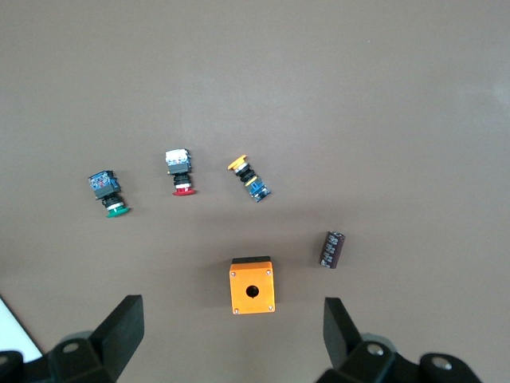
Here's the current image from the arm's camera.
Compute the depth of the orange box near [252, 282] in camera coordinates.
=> 51.5 cm
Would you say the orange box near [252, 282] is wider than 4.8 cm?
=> yes
